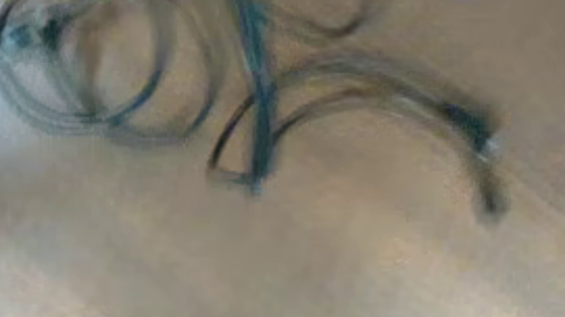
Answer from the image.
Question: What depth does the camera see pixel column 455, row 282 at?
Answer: 43.9 centimetres

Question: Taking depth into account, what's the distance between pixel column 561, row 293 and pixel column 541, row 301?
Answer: 1.4 centimetres

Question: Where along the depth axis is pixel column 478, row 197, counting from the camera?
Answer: 43.8 centimetres

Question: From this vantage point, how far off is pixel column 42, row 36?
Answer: 48.7 centimetres

